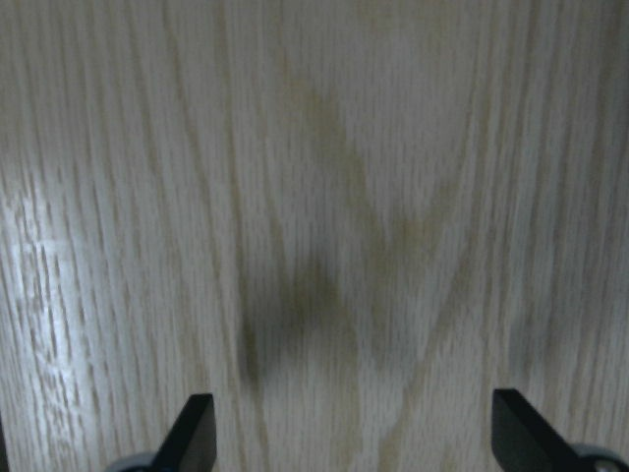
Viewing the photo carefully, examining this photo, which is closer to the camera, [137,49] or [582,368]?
[137,49]

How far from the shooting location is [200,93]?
6.58 inches

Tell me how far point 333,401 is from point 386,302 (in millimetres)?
48

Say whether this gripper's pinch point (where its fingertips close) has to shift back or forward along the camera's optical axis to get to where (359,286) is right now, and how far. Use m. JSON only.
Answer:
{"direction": "forward", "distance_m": 0.022}

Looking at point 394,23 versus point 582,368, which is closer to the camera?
point 394,23

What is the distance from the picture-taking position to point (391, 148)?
17.2 centimetres

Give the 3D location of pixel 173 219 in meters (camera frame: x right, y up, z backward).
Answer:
(-0.057, 0.005, -0.175)

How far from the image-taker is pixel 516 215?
0.177m

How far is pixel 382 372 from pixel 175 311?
88mm

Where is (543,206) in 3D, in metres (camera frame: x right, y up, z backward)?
(0.087, 0.010, -0.176)

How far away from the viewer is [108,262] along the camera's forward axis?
6.92 inches

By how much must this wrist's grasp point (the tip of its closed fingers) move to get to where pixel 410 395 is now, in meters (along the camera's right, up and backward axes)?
(0.027, -0.008, -0.029)

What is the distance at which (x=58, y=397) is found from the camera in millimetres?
182

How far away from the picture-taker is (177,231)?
0.176 metres

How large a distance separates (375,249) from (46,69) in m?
0.138

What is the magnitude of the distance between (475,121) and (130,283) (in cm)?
14.7

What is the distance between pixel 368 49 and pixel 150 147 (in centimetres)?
8.8

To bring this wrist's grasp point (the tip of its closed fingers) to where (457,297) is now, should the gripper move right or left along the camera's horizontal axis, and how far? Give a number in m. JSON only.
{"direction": "right", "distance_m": 0.044}

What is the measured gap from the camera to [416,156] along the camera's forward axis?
0.173 metres

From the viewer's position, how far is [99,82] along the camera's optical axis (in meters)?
0.165

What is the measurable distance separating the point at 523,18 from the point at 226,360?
0.567 feet

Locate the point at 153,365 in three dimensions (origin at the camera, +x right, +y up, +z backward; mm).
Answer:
(-68, -54, -184)

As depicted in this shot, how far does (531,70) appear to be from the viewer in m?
0.168

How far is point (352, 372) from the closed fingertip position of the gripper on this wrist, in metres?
0.028
